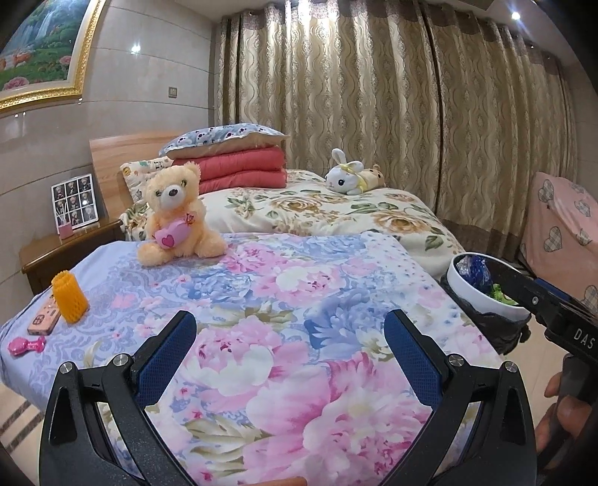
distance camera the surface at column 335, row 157 Approximately 96.9 cm
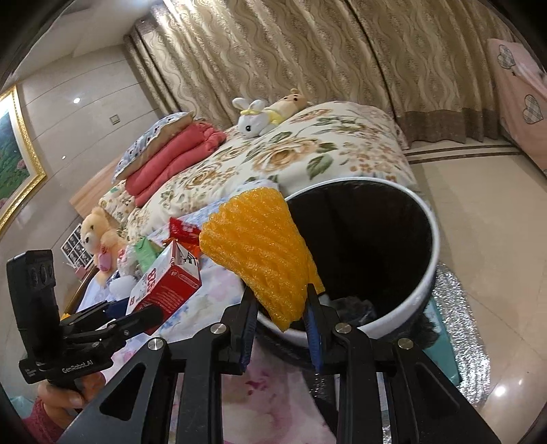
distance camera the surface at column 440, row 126 Approximately 103.1 cm
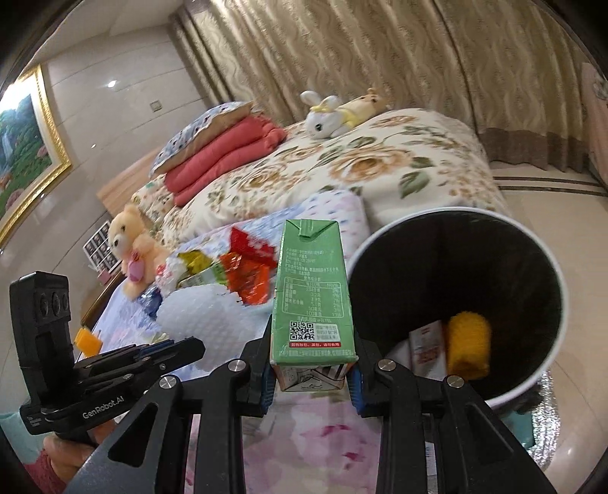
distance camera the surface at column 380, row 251 Approximately 23.1 cm
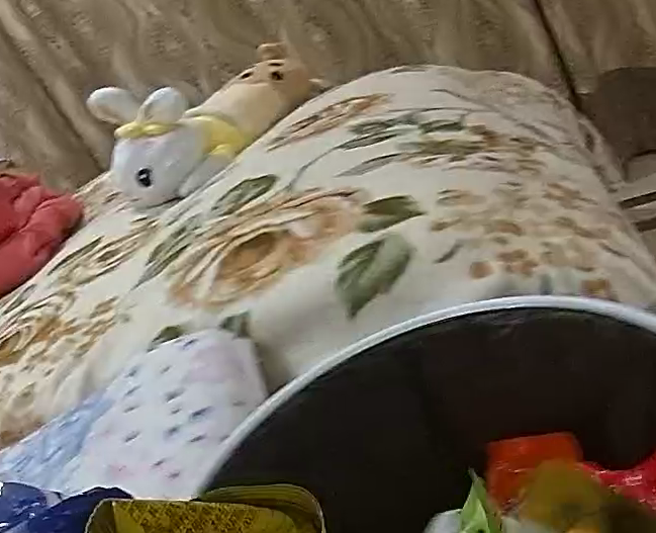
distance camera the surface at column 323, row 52 Approximately 148.7 cm
